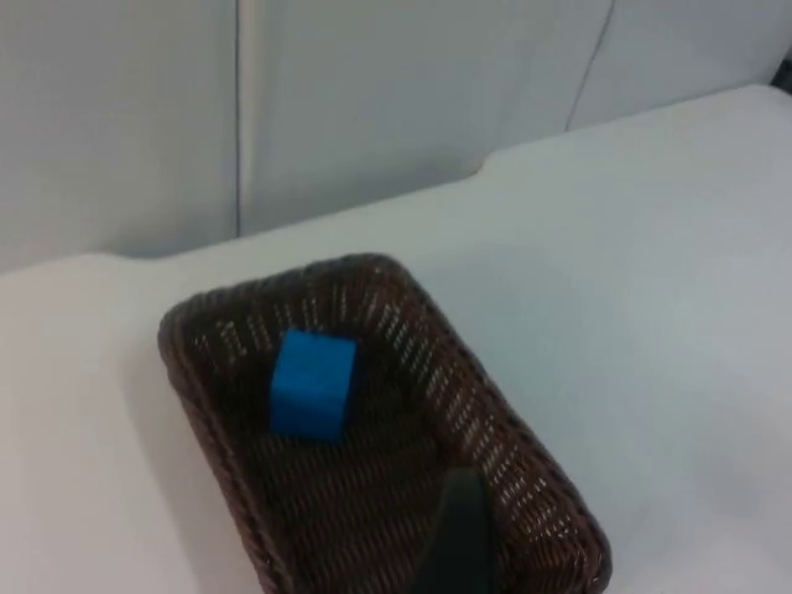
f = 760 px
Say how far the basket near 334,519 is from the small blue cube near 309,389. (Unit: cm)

8.6 centimeters

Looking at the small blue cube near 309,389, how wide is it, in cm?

4.8 centimeters

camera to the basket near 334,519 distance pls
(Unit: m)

0.491 meters

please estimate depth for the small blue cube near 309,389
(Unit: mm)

484 millimeters

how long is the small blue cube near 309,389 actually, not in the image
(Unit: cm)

6.9 centimeters

